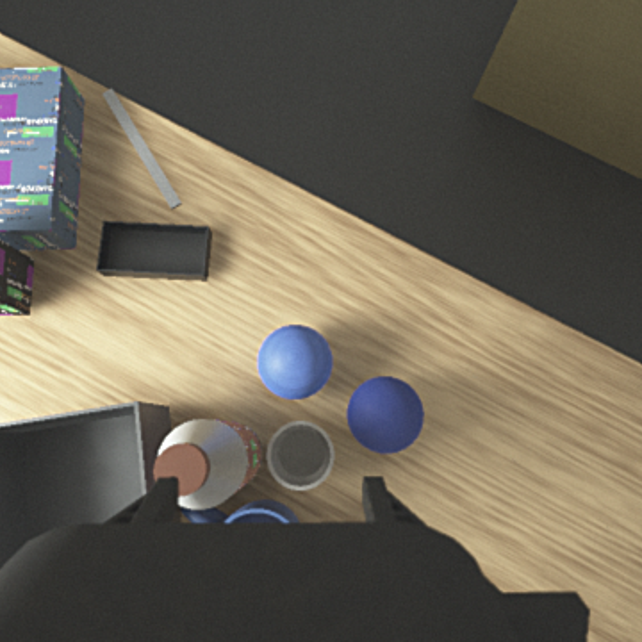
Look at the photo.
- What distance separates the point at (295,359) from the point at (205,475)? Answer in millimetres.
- 152 millimeters
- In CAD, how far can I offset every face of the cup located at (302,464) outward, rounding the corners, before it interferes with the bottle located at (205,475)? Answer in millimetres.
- 8 millimeters
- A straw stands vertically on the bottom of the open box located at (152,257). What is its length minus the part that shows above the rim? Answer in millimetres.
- 18 millimeters
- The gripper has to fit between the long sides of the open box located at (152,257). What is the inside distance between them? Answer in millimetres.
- 47 millimeters
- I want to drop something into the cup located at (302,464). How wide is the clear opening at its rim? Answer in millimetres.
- 50 millimeters
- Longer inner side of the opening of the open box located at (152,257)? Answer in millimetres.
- 98 millimeters
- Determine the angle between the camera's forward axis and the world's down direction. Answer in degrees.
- 11°
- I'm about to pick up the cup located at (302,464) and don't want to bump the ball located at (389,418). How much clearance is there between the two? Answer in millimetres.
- 20 millimeters
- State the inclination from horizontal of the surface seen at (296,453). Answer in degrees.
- 0°
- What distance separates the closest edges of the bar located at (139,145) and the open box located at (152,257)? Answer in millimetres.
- 23 millimeters
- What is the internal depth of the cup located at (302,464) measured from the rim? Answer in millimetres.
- 43 millimeters
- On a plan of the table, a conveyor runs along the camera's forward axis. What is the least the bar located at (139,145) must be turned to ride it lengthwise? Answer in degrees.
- 35°
